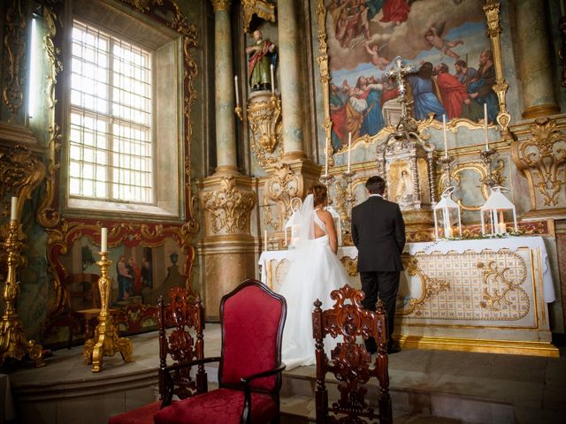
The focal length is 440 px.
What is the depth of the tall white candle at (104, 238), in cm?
449.6
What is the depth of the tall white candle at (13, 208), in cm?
454.7
